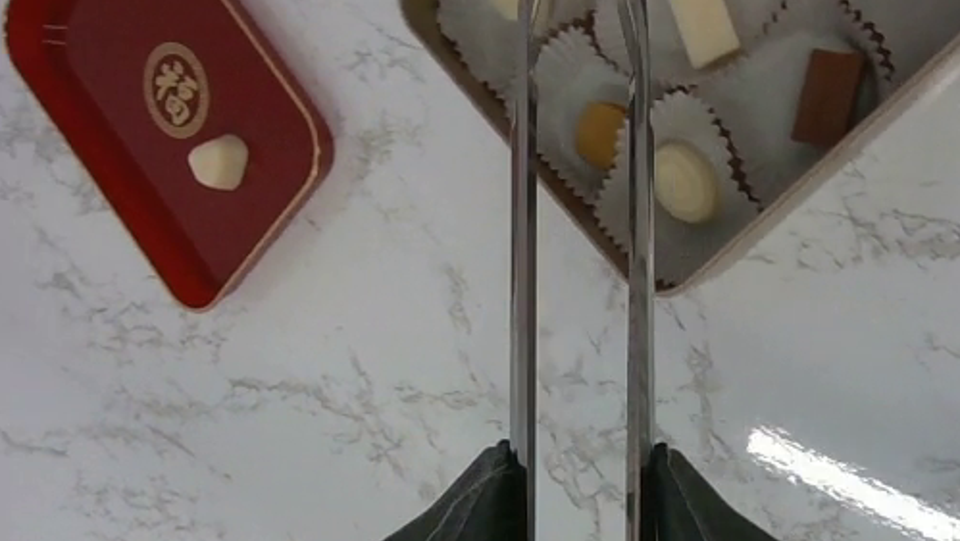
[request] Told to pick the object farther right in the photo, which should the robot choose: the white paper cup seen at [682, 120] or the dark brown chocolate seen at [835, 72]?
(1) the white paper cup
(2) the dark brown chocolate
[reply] (2)
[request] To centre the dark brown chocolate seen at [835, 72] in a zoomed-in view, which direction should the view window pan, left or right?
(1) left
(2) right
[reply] (2)
